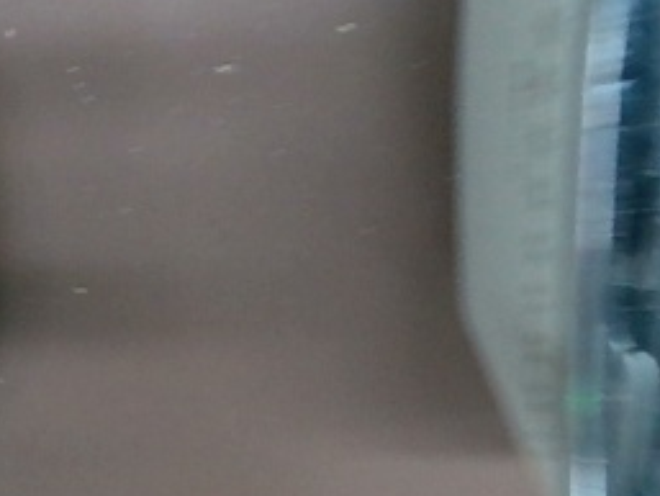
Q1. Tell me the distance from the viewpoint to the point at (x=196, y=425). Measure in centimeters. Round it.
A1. 42 cm

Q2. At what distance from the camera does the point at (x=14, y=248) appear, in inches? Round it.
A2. 16 in

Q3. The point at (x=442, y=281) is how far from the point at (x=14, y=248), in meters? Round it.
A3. 0.17 m

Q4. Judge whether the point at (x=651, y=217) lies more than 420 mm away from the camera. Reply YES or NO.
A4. NO

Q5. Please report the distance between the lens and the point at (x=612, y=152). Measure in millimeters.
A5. 209 mm

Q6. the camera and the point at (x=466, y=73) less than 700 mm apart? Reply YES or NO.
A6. YES

